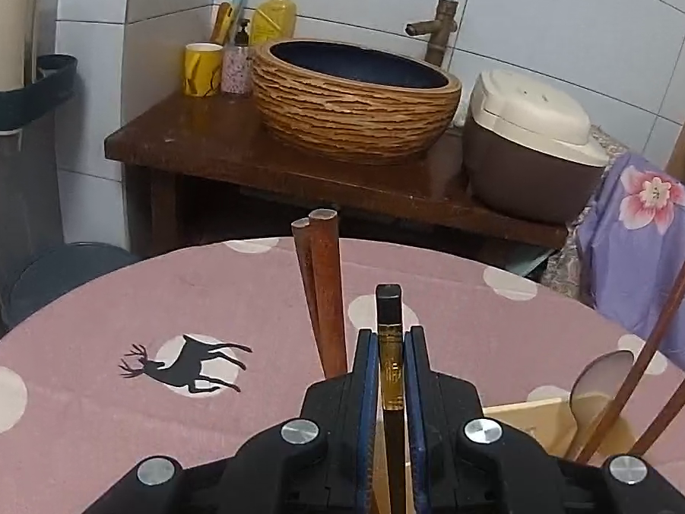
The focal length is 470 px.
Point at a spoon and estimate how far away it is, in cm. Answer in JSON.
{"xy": [600, 382], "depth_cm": 18.9}
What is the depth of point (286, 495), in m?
0.062
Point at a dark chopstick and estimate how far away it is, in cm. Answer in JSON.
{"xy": [388, 322], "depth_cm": 12.4}
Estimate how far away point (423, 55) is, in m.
1.045
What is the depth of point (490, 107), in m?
0.667
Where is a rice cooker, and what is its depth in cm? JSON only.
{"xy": [531, 150], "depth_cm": 64.1}
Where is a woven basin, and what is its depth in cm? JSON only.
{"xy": [356, 105], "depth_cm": 67.2}
